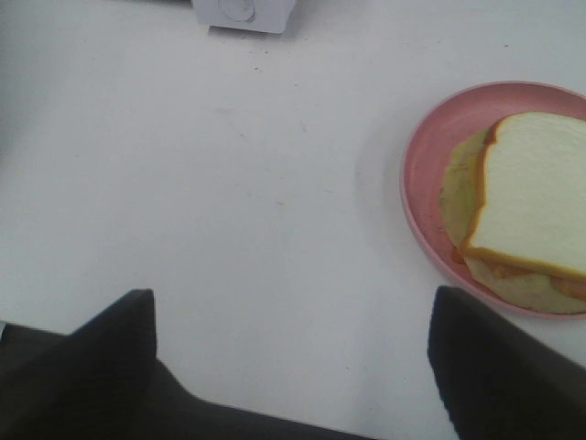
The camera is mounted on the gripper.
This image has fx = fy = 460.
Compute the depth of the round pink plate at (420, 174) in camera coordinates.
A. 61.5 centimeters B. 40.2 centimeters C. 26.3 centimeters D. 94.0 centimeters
B
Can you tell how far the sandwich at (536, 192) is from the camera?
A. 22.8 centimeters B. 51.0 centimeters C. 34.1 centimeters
C
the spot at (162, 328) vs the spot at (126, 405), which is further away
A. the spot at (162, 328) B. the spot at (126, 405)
A
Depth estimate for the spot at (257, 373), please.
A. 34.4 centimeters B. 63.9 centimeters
A
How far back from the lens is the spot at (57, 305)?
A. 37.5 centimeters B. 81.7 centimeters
A
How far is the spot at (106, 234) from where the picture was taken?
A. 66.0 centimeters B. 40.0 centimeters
B
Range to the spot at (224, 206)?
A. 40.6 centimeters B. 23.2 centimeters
A
